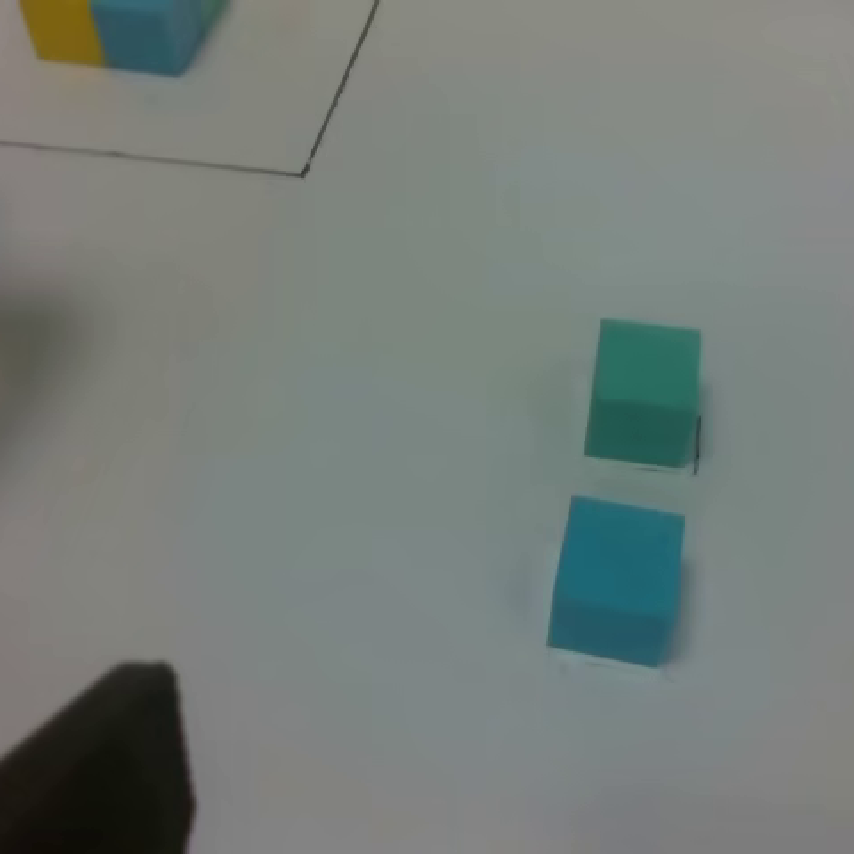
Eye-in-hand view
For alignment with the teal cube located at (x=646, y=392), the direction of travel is right.
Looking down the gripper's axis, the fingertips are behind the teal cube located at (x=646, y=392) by 0.281 m.
